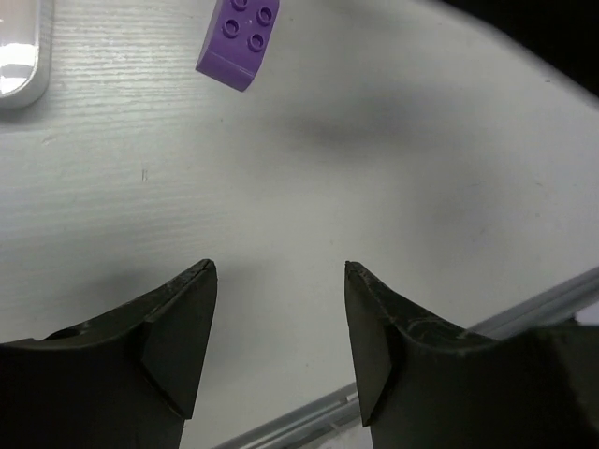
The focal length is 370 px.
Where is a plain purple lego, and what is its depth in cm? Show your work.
Pixel: (240, 28)
Edges: (207, 29), (266, 47)
Size in the image = √((266 - 207)² + (47 - 29)²) = 62 px
Actual size ≈ 3.4 cm
Depth = focal length · actual size / size in the image = 370 · 3.4 / 62 = 20.3 cm
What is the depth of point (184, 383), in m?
0.11
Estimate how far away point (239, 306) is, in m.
0.26
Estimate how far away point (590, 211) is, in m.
0.49
